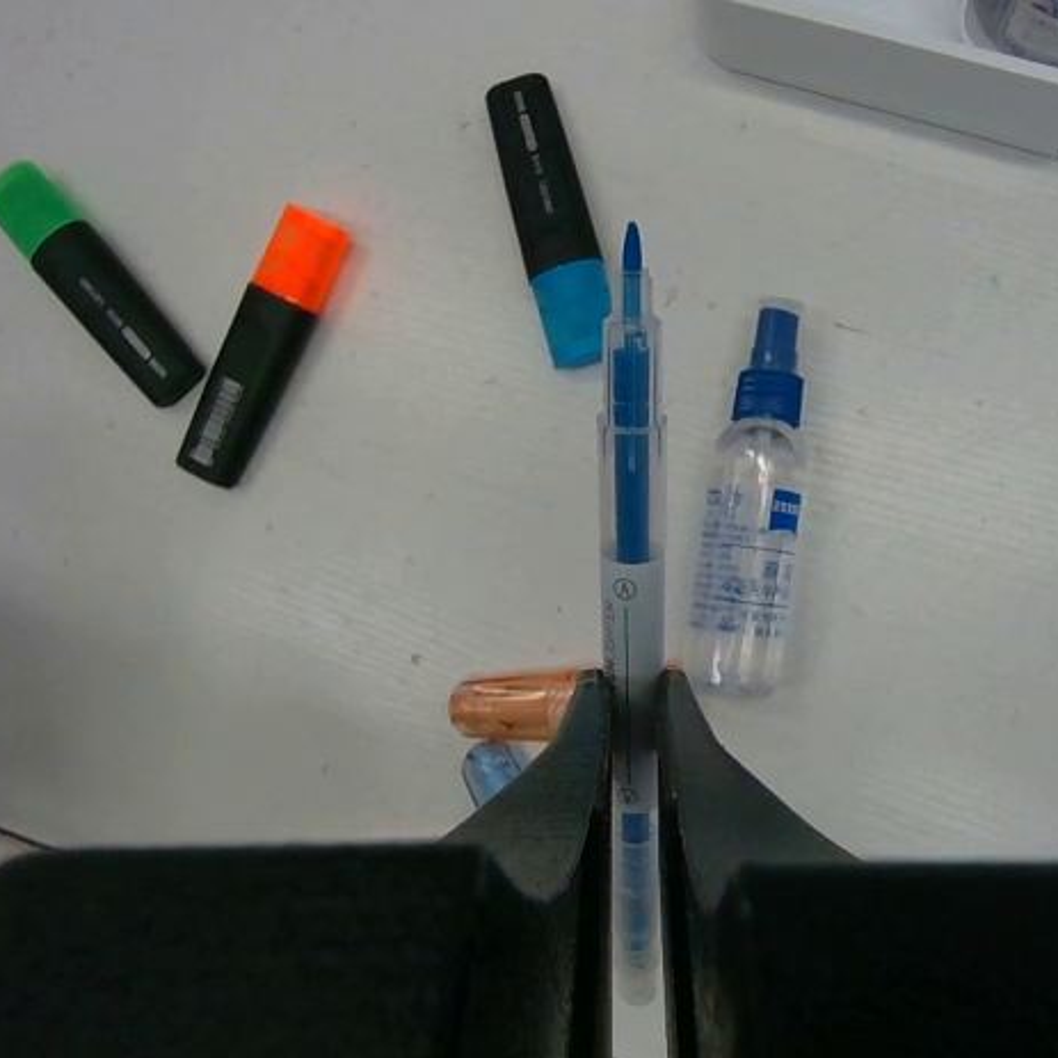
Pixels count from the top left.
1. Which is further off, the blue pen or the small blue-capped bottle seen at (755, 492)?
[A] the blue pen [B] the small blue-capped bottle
B
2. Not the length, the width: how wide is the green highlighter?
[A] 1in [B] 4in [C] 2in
A
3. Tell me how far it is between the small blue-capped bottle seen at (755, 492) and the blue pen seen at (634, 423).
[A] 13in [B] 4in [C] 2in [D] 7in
D
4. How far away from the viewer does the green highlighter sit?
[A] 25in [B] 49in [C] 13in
C
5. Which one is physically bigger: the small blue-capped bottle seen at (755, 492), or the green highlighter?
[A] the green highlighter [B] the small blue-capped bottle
B
